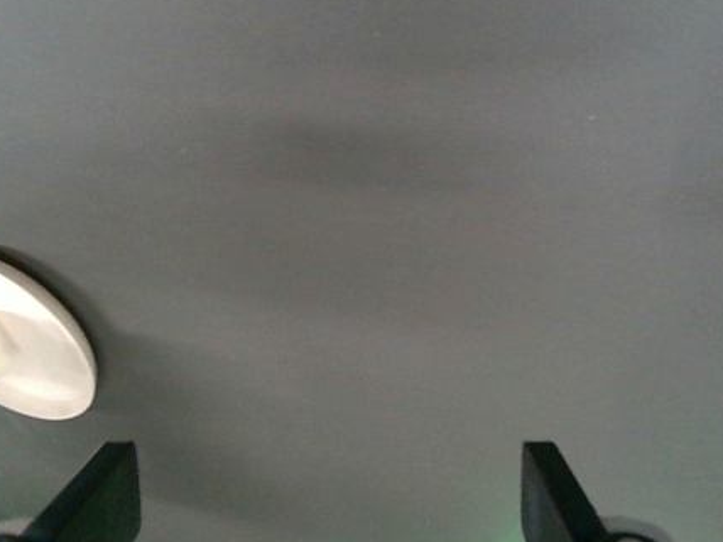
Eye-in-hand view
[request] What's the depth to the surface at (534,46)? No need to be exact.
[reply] 12 inches
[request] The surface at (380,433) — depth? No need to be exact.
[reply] 21 inches
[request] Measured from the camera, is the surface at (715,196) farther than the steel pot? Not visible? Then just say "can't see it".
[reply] can't see it
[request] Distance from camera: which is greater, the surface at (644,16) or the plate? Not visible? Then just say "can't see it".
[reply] the plate
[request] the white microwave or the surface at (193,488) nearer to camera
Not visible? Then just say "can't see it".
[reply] can't see it
